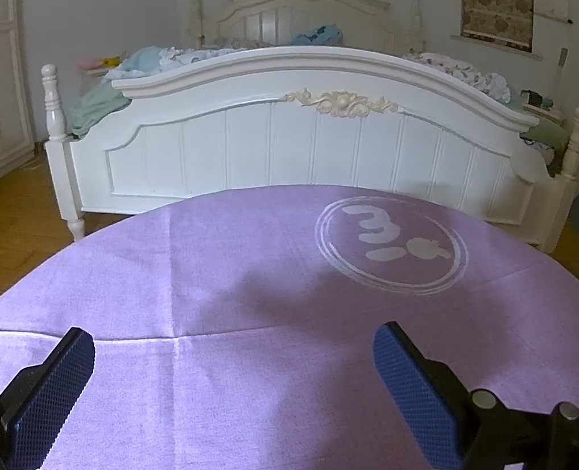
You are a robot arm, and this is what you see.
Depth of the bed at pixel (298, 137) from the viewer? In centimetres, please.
about 102.2 cm

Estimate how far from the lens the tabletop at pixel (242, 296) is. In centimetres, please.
about 25.5 cm

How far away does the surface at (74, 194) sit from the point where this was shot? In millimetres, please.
about 1097 mm

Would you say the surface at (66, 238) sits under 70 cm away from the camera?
no

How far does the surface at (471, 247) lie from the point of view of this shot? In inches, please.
about 13.0 in

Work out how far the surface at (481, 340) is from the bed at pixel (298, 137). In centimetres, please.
about 88.0 cm

